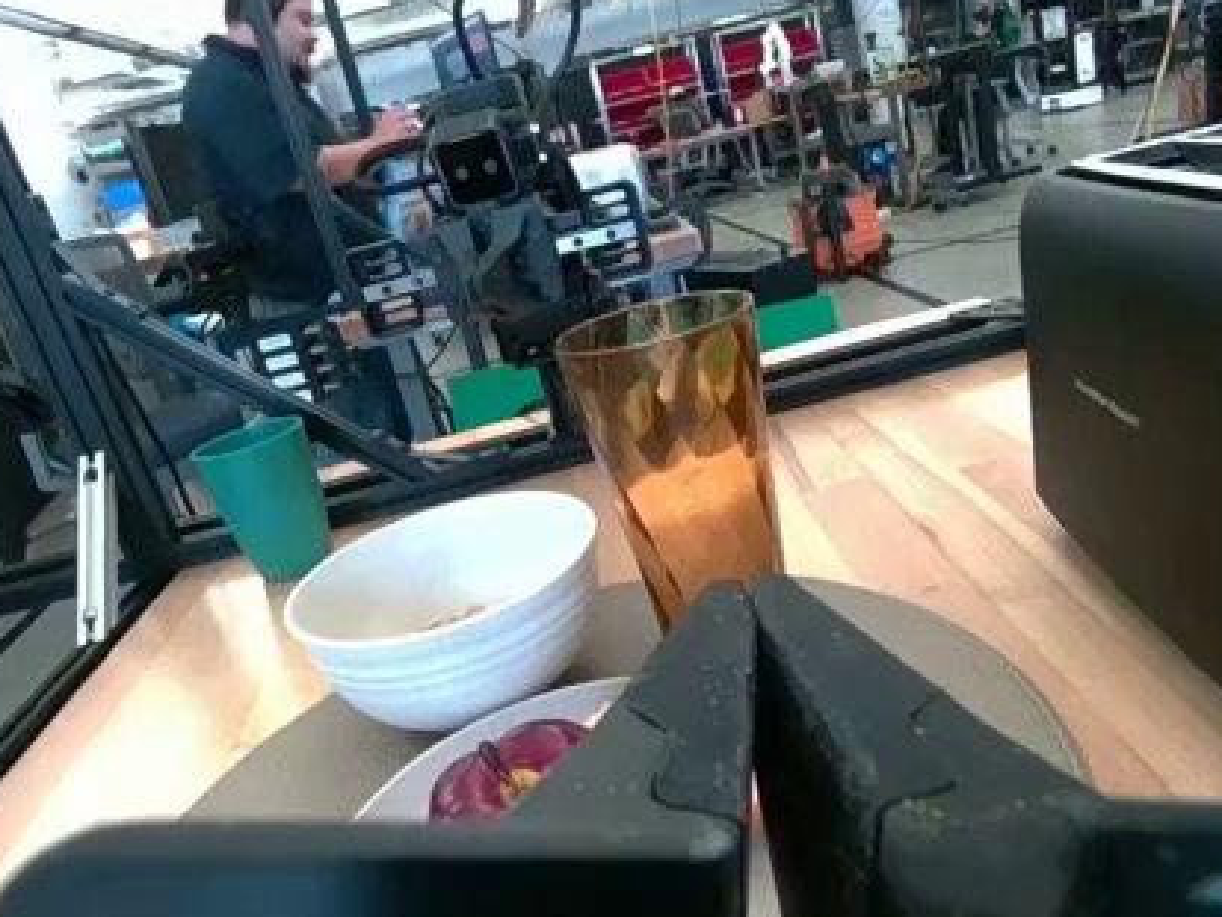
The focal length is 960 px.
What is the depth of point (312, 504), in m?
0.696
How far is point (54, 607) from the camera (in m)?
0.763
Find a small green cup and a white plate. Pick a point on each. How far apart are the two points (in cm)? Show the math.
Small green cup: pixel (250, 462), depth ≈ 65.8 cm
White plate: pixel (400, 800), depth ≈ 37.6 cm
Difference in the image plane ≈ 22.0 cm
Depth difference = 65.8 - 37.6 = 28.2 cm
Distance = √(difference in the image plane² + depth difference²) = √(22.0² + 28.2²) = 35.8 cm
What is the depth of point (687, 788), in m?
0.062
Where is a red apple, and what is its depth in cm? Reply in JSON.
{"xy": [480, 785], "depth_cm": 25.4}
